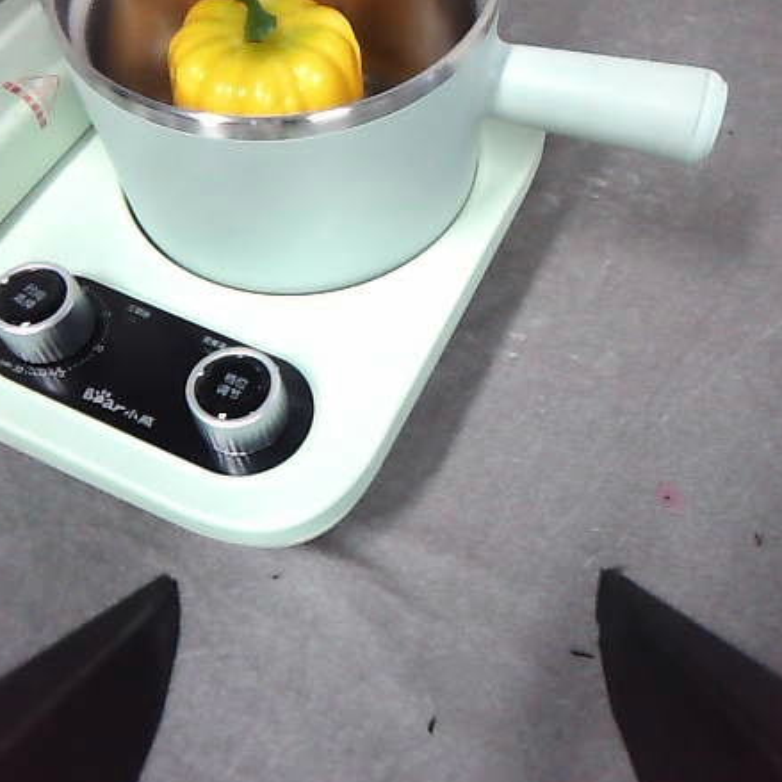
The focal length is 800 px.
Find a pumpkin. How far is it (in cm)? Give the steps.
Pixel: (268, 54)
Endpoints: (168, 61), (356, 41)
Apparent size = √((356 − 168)² + (61 − 41)²) = 189 px
Real size ≈ 7.5 cm
Distance from the camera = focal length × real size / apparent size = 800 × 7.5 / 189 = 31.7 cm
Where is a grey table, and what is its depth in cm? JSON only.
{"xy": [727, 430], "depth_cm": 34.8}
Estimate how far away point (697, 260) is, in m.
0.394
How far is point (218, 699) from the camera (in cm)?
29.8
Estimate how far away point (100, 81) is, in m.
0.254
